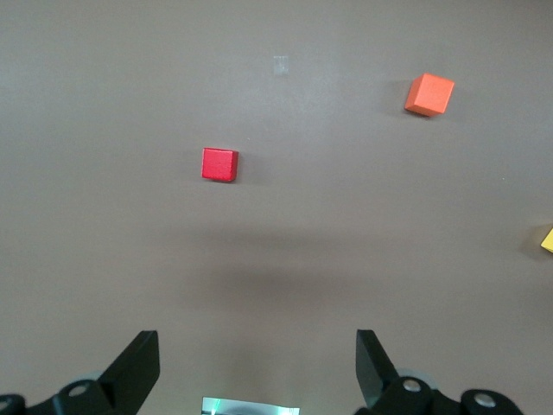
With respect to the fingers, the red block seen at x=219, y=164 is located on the left.
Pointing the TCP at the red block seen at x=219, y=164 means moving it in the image up.
